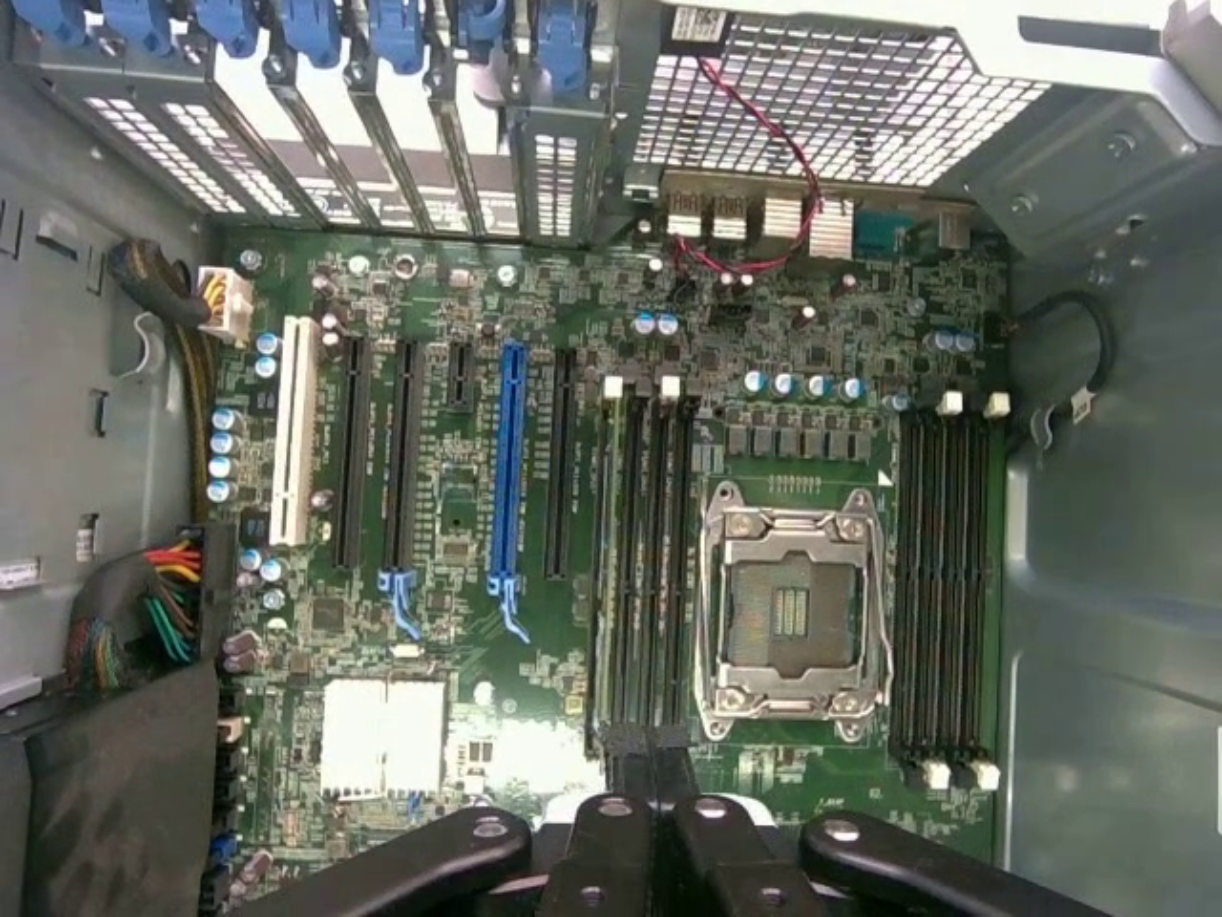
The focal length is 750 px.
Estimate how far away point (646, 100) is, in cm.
22.9
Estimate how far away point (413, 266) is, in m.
0.302
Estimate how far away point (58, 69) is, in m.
0.190
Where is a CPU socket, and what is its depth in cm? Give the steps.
Location: (791, 625)
Edges: (791, 719), (798, 511)
Size in pixels = √((798 − 791)² + (719 − 511)²) = 208 px
Physical size ≈ 8.4 cm
Distance from the camera = focal length × physical size / size in pixels = 750 × 8.4 / 208 = 30.3 cm
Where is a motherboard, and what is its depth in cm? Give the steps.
Location: (548, 497)
Edges: (240, 561), (996, 569)
Size in pixels = √((996 − 240)² + (569 − 561)²) = 756 px
Physical size ≈ 30.6 cm
Distance from the camera = focal length × physical size / size in pixels = 750 × 30.6 / 756 = 30.4 cm
